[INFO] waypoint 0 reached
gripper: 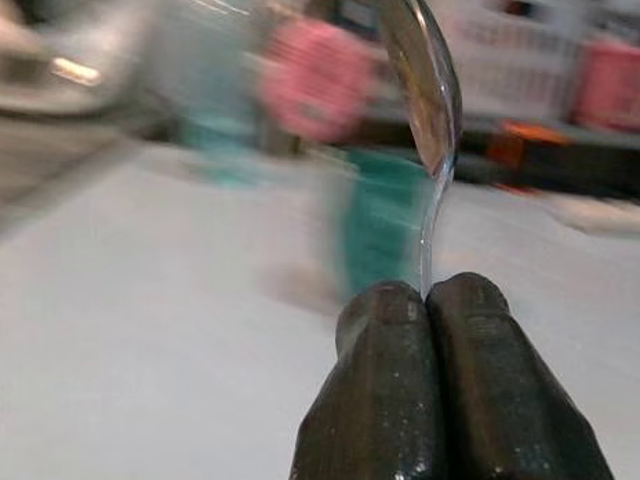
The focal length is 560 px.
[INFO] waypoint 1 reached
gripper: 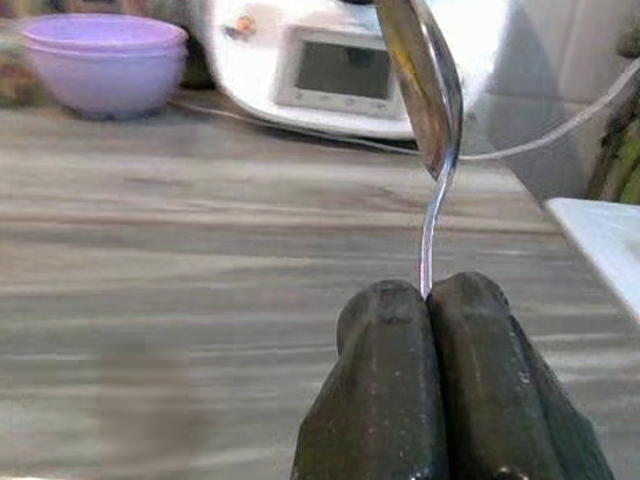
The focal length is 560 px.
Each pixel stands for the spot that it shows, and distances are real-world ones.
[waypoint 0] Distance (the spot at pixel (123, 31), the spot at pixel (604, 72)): 761 millimeters.
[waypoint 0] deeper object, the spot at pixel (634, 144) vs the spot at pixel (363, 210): The spot at pixel (634, 144).
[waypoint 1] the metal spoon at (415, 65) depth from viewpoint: 123 millimeters.
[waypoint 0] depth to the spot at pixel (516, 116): 864 millimeters.
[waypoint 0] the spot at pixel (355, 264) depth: 366 millimeters.
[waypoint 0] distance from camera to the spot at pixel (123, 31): 934 millimeters.
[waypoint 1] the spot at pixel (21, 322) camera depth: 255 millimeters.
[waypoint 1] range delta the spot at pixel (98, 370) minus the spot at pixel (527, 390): 166 millimeters.
